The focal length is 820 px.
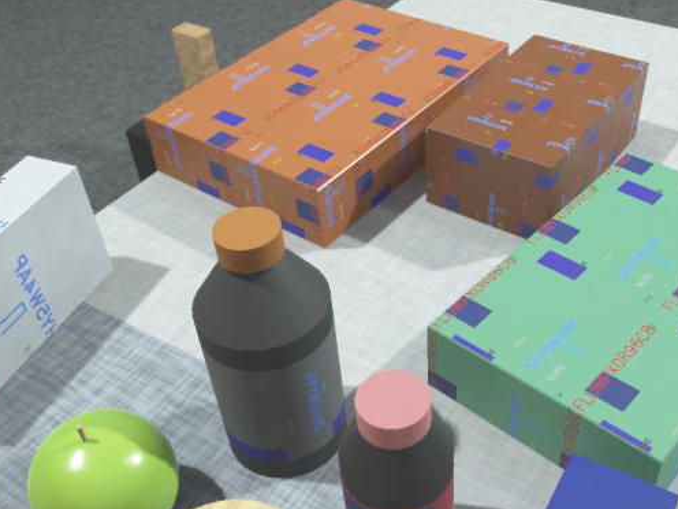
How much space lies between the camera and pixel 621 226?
0.48 m

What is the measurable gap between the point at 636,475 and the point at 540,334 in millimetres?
85

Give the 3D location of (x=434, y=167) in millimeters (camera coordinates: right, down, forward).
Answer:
(66, -60, 568)

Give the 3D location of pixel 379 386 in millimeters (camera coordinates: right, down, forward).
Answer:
(16, 53, 324)

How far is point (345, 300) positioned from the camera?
0.52 metres

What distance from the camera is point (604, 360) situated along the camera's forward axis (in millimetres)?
402

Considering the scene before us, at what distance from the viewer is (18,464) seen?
44.5 cm

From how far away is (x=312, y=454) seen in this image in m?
0.42

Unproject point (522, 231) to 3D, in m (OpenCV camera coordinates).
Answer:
(0.124, -0.015, 0.550)

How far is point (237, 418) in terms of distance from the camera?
398 millimetres

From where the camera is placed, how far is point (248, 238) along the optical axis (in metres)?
0.35

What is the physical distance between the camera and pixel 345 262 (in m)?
0.55

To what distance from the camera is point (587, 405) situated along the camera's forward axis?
15.02 inches
